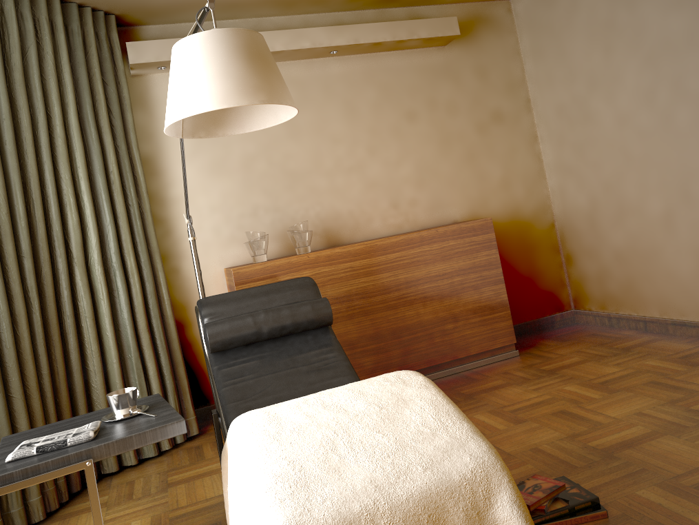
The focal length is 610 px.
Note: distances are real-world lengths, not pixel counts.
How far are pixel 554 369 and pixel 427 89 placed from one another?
81.4 inches

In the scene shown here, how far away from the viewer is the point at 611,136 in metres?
3.83

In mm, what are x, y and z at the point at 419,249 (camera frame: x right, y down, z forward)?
(430, -80, 3734)

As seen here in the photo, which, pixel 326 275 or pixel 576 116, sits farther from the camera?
pixel 576 116

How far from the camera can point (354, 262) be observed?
142 inches

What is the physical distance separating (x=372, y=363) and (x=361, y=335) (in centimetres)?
17

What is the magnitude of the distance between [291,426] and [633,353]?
2.53m

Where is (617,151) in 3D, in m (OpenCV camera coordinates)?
(1.70, -0.70, 3.81)

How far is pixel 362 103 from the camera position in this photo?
13.4 feet

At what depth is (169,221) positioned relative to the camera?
3718mm

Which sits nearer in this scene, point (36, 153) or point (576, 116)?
point (36, 153)

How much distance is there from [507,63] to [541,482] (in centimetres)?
332

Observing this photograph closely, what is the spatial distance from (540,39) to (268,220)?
7.67 ft

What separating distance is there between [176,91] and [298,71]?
7.34 ft

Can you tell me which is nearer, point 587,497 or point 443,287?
point 587,497

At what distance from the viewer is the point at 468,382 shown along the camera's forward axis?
356cm

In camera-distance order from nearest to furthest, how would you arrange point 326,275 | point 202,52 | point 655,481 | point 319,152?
point 202,52, point 655,481, point 326,275, point 319,152

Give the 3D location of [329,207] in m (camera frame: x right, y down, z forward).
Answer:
(-0.13, -0.36, 4.02)

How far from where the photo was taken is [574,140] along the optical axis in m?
4.15

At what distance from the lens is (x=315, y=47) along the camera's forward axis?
377 cm

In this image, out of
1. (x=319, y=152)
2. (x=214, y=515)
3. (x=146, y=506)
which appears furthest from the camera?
(x=319, y=152)

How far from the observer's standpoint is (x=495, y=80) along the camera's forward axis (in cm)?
441

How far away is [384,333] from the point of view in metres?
3.66
